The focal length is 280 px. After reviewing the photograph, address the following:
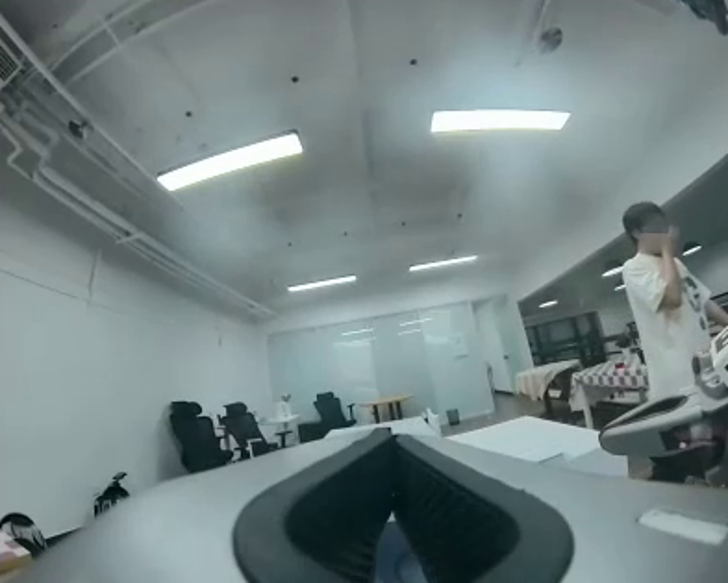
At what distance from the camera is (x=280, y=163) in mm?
3336

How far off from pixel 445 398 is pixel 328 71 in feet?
18.68

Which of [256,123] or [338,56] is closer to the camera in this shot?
[338,56]

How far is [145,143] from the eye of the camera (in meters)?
2.49

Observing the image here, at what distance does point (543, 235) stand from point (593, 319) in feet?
8.38

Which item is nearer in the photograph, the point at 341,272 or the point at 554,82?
the point at 554,82

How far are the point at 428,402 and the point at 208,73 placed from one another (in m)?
6.10

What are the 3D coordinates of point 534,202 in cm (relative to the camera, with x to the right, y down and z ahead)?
(318.8, -170.8, 458.2)

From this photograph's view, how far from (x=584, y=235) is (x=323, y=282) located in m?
4.45

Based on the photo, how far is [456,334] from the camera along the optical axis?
574.5 centimetres

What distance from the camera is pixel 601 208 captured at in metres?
2.92

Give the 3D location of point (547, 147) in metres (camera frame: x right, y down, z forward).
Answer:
(2.581, -2.100, 3.248)

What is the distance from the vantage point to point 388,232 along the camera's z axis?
18.093ft

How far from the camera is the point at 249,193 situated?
148.69 inches

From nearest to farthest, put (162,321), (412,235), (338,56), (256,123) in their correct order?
(338,56)
(256,123)
(162,321)
(412,235)

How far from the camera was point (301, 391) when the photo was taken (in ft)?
19.16

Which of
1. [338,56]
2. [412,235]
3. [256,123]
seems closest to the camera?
[338,56]

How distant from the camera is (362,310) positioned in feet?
20.21

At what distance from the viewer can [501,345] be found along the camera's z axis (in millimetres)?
5674

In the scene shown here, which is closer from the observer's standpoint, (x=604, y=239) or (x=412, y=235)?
(x=604, y=239)

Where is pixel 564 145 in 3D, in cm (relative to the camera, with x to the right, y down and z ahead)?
(277.0, -209.6, 310.0)

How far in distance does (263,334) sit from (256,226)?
272.8 centimetres

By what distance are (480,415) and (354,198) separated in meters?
4.83
